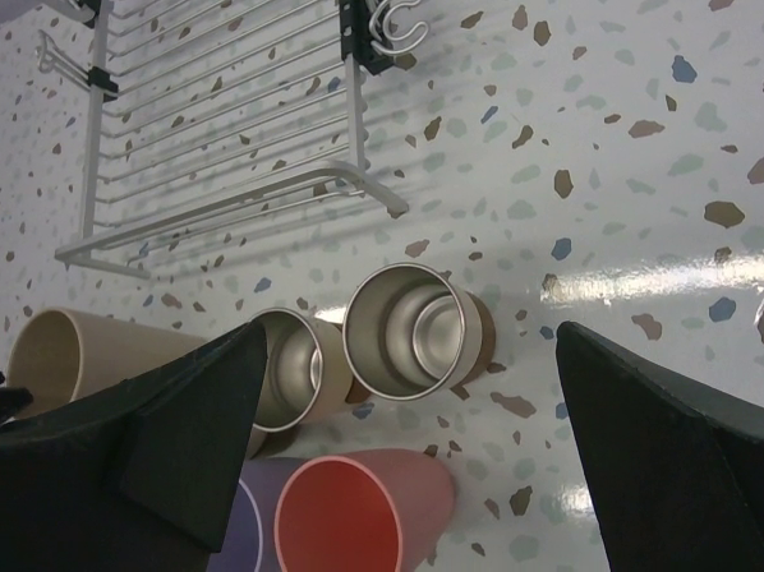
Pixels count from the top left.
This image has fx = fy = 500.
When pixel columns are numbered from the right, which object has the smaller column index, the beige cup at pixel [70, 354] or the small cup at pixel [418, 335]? the small cup
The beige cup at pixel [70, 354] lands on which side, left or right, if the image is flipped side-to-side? right
